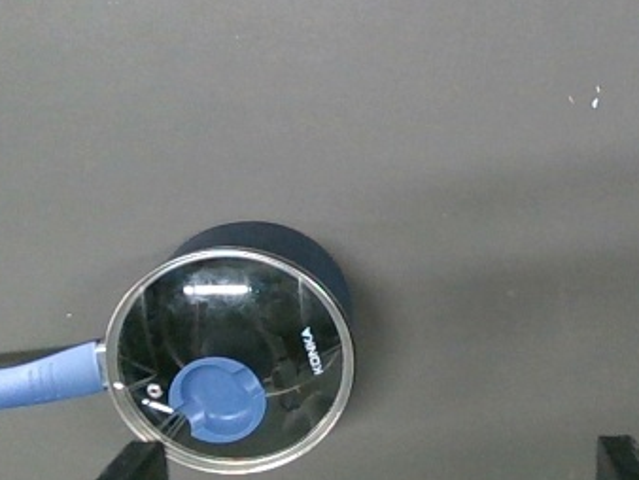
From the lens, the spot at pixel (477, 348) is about 601 millimeters away.
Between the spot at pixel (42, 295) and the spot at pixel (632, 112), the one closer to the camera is the spot at pixel (632, 112).
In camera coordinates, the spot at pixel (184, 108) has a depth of 562 millimeters.
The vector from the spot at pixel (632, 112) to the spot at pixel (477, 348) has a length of 228 millimeters.
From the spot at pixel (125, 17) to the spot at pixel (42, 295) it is 229 millimeters.
